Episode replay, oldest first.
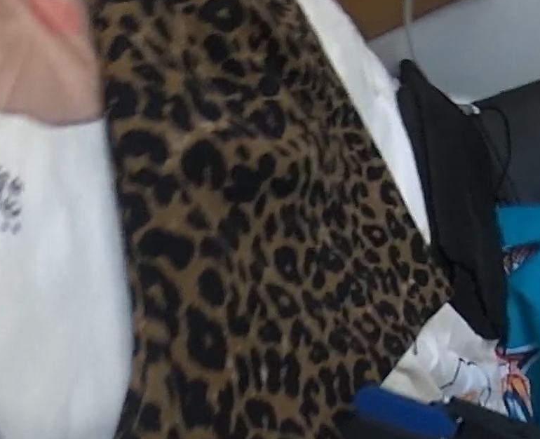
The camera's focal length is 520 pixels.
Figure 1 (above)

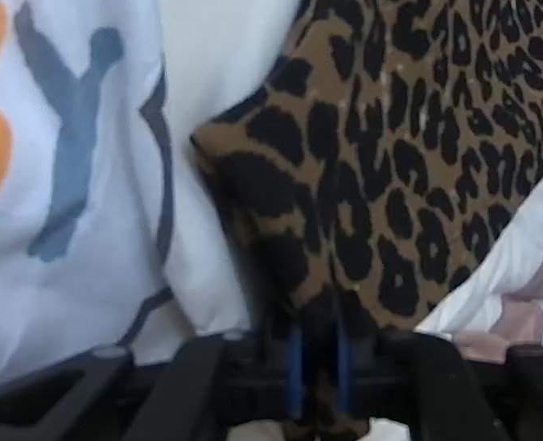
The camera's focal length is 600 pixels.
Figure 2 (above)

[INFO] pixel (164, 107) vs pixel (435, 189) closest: Pixel (164, 107).
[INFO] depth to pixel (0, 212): 9.0 cm.
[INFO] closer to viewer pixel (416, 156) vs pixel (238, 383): Pixel (238, 383).
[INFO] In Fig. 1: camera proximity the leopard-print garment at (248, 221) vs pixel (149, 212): Pixel (149, 212).
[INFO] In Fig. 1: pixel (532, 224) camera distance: 57.1 cm.
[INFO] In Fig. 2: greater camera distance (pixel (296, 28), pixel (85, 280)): Pixel (296, 28).
